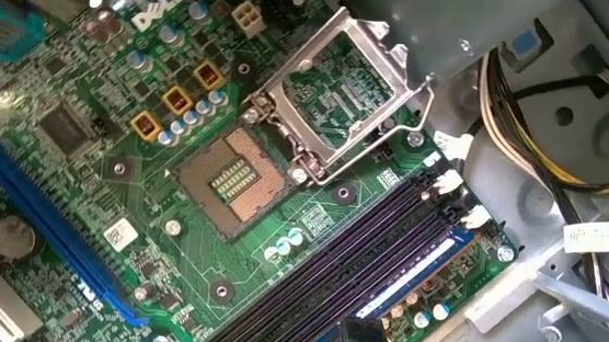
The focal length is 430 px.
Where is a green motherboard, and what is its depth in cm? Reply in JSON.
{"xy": [93, 126], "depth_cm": 19.7}
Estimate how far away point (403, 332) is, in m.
0.21
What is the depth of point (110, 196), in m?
0.20
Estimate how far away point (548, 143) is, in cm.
22.1
